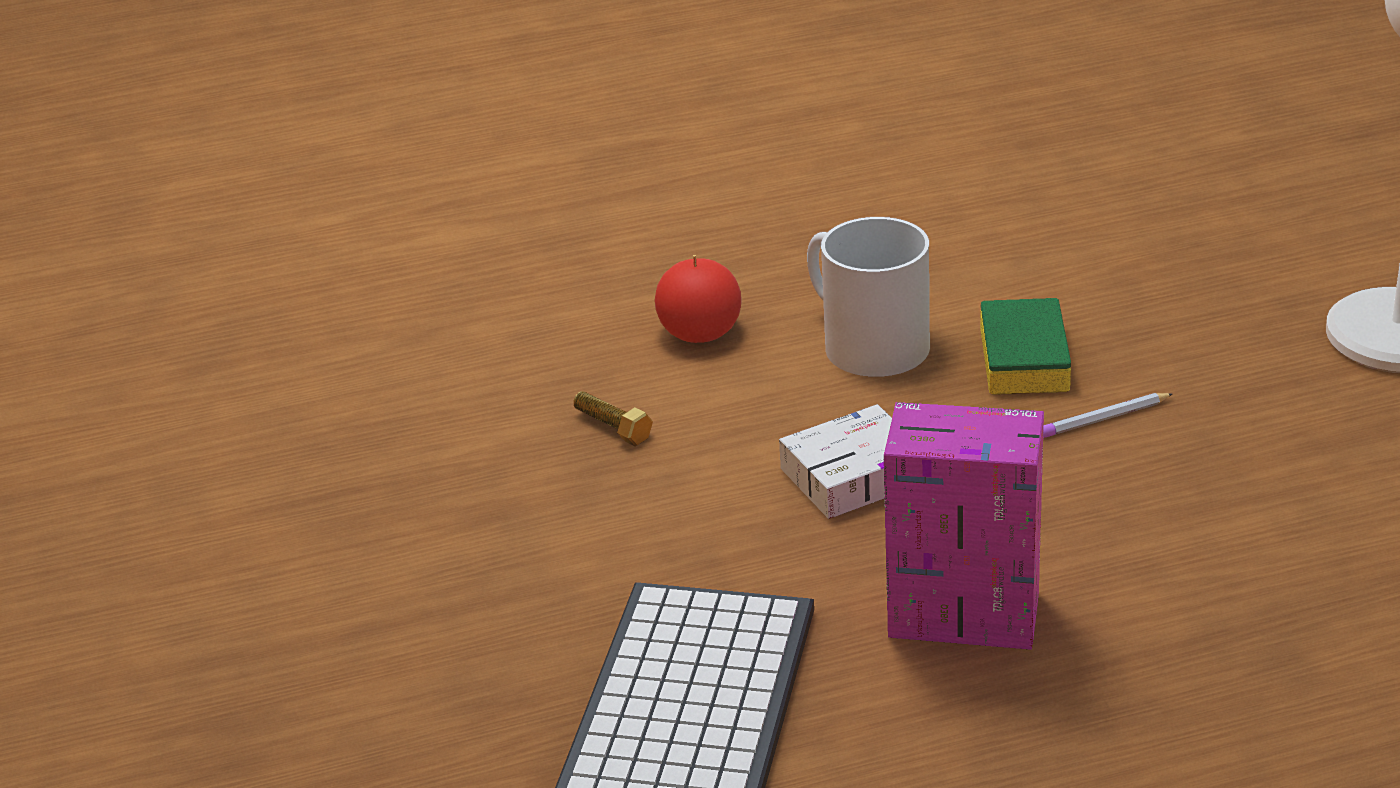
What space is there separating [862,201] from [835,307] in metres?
0.285

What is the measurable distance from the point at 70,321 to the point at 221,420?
24.1 centimetres

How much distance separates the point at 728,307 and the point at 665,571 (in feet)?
0.986

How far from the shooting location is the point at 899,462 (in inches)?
53.67

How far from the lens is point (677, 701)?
4.558 feet

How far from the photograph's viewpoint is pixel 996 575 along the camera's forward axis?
1.399 m

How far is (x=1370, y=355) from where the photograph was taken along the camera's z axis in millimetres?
1669

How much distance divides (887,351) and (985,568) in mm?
344

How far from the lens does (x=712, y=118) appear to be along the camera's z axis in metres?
2.123

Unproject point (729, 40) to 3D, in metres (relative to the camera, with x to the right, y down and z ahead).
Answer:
(0.032, -0.383, 2.274)

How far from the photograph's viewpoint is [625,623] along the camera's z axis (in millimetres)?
1461

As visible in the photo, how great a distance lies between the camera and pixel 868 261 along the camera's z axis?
1753 millimetres

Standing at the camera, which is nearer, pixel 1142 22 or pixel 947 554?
pixel 947 554

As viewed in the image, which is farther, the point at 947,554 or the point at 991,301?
the point at 991,301

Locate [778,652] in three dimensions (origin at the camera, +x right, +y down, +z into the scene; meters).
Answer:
(0.053, 0.175, 1.422)

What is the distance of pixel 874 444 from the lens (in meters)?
1.590

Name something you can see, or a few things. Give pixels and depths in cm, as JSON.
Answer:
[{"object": "sponge", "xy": [1025, 346], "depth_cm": 168.7}, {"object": "bolt", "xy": [615, 417], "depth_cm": 166.4}]

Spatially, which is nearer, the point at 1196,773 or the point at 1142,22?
the point at 1196,773
